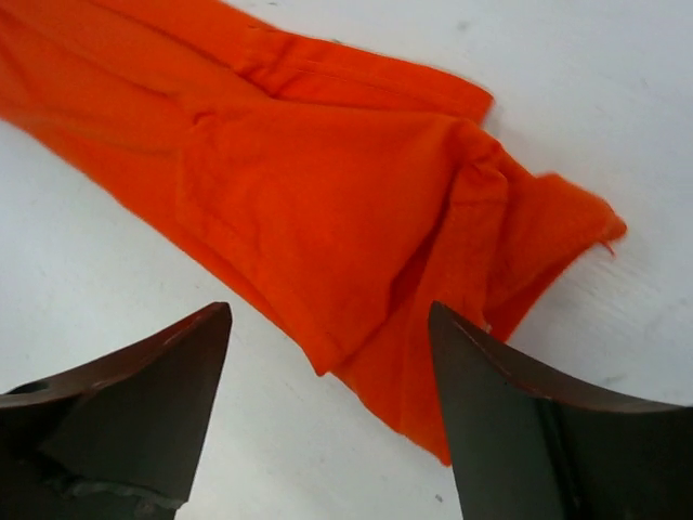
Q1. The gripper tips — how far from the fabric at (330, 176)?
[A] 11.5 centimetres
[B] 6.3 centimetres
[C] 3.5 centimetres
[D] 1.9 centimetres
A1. A

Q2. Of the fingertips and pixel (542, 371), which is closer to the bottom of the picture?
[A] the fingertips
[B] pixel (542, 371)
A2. B

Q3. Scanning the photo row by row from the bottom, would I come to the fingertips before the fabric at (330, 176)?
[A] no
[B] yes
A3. B

